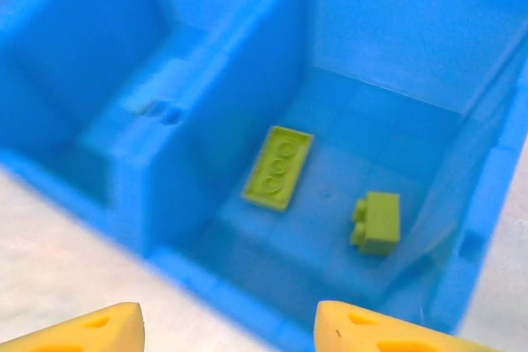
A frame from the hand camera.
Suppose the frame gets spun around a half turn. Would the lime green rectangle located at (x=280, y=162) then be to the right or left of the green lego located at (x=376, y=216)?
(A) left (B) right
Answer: B
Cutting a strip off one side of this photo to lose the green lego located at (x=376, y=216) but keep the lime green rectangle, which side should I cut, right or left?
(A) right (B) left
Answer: A
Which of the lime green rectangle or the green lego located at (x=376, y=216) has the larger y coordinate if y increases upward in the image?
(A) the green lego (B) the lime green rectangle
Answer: B
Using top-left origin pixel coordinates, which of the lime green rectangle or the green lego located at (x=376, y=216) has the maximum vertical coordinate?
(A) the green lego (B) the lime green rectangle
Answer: A
